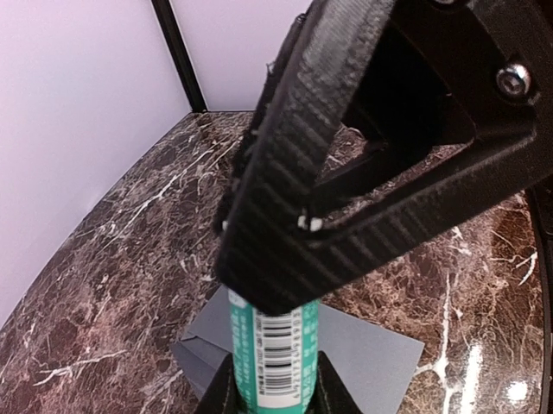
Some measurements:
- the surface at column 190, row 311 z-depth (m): 0.31
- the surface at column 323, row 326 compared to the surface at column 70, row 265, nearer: surface at column 323, row 326
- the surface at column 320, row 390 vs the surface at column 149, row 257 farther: surface at column 149, row 257
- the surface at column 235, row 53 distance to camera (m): 0.63
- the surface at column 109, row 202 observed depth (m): 0.51
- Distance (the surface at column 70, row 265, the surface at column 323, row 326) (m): 0.41
